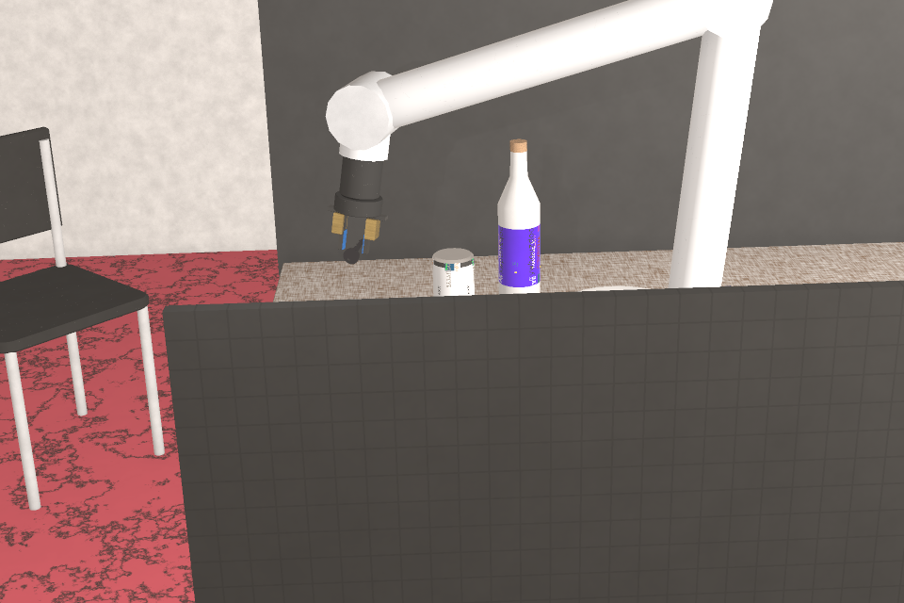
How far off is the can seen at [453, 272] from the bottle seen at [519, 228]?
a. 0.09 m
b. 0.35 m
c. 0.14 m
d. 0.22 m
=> c
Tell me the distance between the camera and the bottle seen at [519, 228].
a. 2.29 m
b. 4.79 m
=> a
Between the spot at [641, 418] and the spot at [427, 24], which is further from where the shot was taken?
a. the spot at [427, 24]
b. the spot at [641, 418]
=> a
